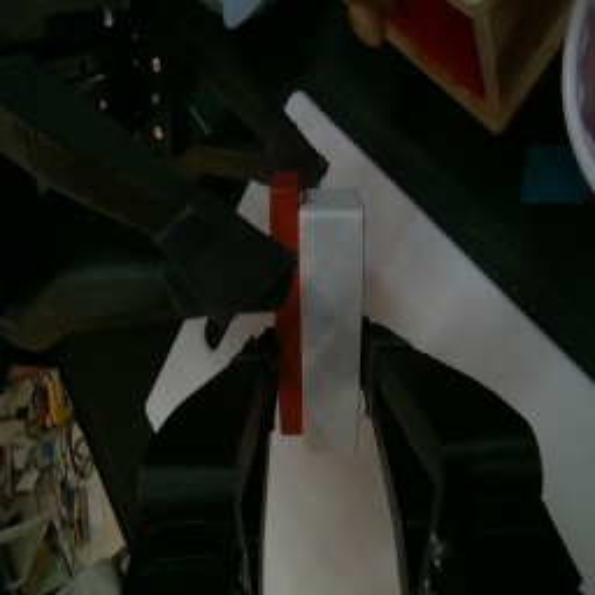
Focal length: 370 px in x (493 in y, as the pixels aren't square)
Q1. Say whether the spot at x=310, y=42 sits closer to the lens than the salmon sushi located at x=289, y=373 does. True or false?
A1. false

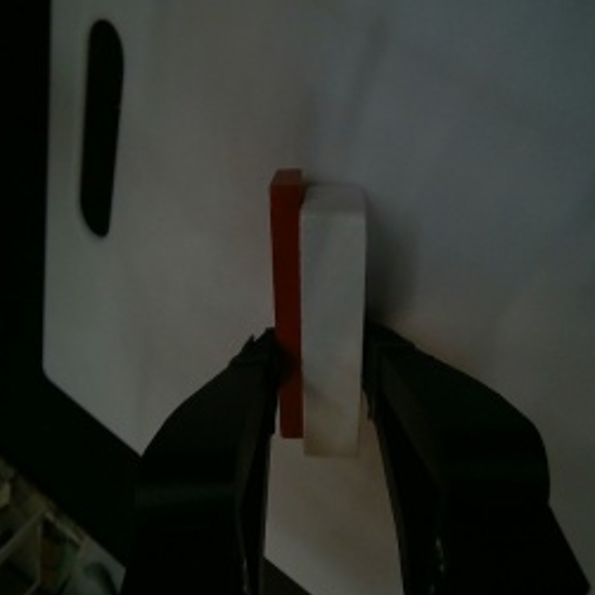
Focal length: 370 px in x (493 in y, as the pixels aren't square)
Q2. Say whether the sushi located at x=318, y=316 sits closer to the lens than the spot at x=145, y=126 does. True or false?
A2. true

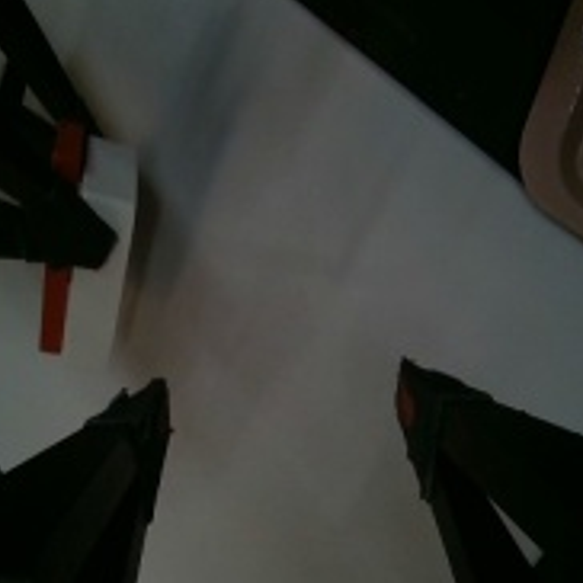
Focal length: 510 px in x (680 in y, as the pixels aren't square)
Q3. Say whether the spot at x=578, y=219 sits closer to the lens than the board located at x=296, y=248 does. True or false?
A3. true

